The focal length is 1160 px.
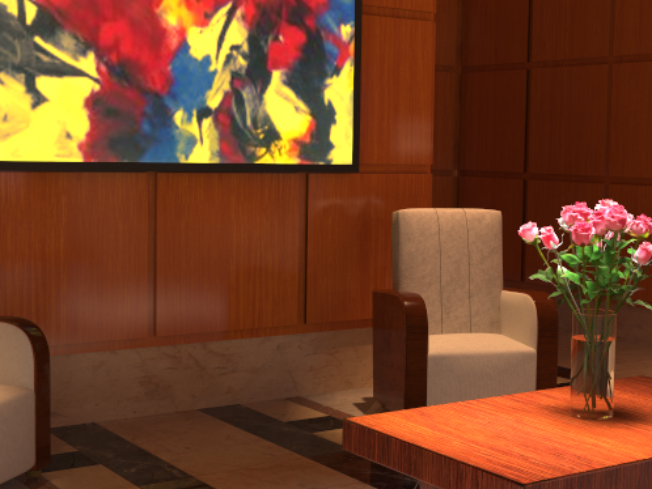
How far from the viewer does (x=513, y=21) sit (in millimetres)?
8421

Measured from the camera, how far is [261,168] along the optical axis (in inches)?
217

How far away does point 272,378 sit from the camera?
18.9 ft

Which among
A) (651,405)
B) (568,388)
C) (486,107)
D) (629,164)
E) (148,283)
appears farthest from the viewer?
(486,107)

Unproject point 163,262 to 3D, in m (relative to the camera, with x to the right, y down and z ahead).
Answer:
(-0.74, 0.08, 5.36)

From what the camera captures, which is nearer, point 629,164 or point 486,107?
point 629,164

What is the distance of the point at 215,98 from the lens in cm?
536

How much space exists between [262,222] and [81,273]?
3.02 ft

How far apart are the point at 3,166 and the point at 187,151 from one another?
83 centimetres

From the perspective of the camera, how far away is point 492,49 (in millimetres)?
8631

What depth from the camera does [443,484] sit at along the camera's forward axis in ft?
8.98

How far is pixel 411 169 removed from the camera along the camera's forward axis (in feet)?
20.0

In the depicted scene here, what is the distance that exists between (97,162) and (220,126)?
2.02 feet

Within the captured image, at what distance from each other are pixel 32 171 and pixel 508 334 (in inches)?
90.7

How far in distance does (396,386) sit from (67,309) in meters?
1.49

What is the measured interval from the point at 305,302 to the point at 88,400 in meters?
1.18

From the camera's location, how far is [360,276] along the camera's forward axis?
234 inches

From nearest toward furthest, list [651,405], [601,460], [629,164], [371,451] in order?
[601,460], [371,451], [651,405], [629,164]

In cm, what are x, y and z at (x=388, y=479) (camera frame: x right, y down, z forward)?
(24, 89, 440)

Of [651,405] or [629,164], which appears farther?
[629,164]

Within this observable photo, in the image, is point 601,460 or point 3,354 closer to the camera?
point 601,460

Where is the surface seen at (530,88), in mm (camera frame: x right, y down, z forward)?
(1478, -1129, 8286)

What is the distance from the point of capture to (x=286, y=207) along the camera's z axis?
18.7 feet
